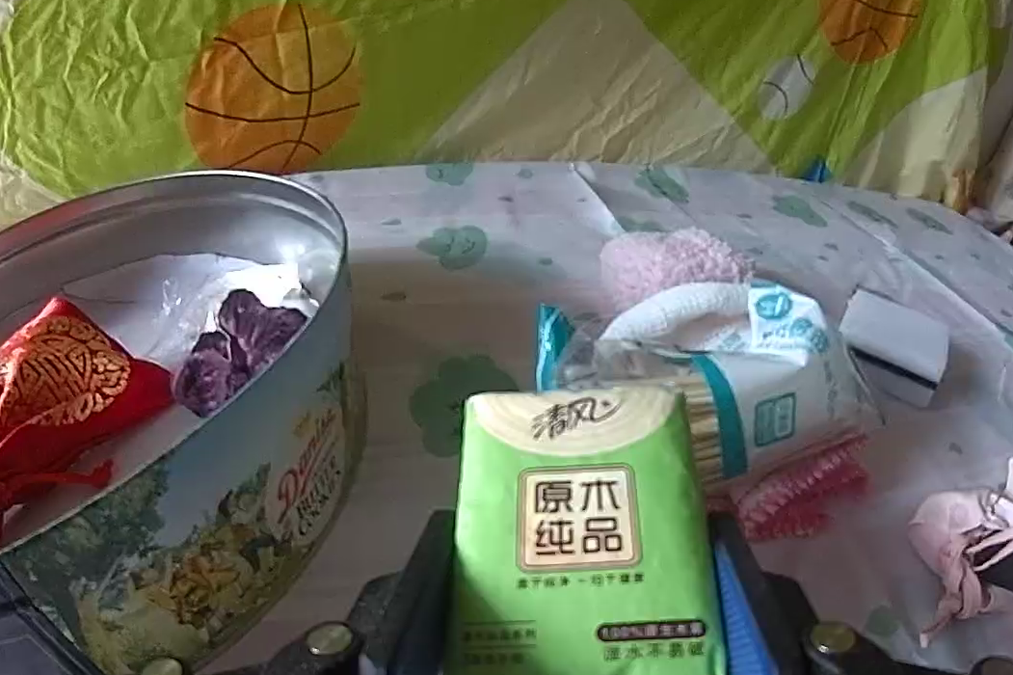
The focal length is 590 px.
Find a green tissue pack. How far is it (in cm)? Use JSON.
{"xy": [584, 607], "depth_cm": 9.5}
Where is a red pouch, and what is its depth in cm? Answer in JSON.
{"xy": [86, 390], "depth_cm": 16.0}
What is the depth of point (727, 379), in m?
0.160
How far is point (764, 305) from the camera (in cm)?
18.6
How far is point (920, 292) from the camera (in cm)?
37.3
